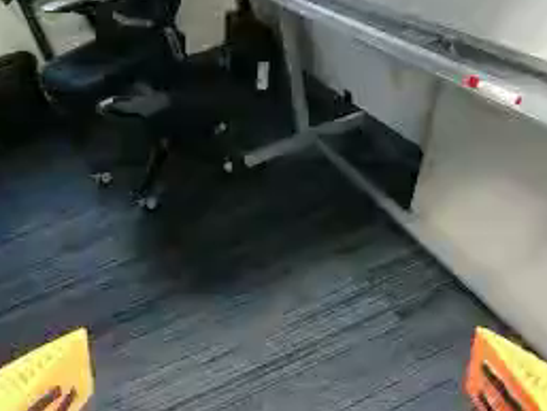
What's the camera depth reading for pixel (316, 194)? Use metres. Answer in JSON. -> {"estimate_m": 1.88}
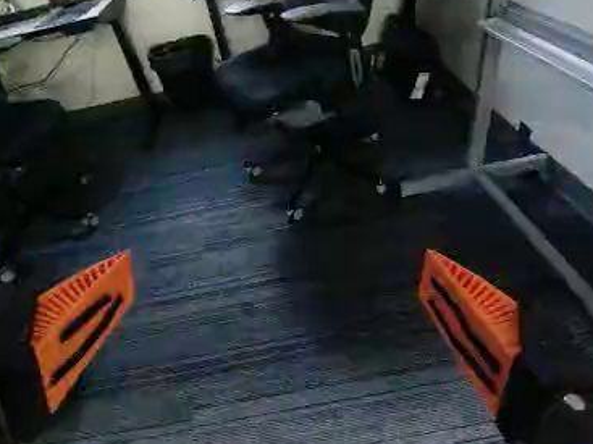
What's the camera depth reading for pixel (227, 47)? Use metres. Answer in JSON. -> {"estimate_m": 2.25}
